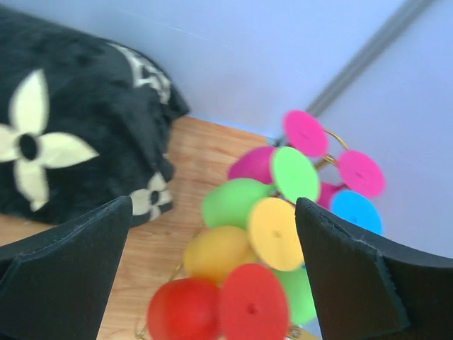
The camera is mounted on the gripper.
- the flowered black pillow at pixel (90,108) ahead of fingertips along the tool axis (millimeters): 239
- left or right from the jaws to the flowered black pillow at pixel (90,108): left
